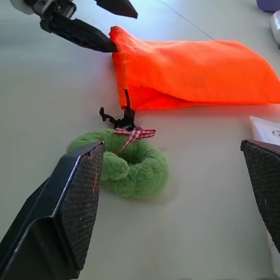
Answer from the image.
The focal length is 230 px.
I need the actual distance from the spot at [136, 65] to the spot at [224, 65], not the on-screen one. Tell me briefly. Close to 10.4 cm.
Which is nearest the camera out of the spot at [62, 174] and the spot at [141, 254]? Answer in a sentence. It looks like the spot at [62, 174] is nearer.
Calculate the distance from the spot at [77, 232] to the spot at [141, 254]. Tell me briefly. 7.4 cm
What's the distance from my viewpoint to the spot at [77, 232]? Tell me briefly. 6.8 cm from the camera.
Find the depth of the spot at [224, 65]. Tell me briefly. 25.8 cm, roughly.
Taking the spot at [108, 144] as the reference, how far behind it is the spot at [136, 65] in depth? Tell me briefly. Approximately 6.0 cm.
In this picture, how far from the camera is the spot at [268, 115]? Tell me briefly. About 24.6 cm.
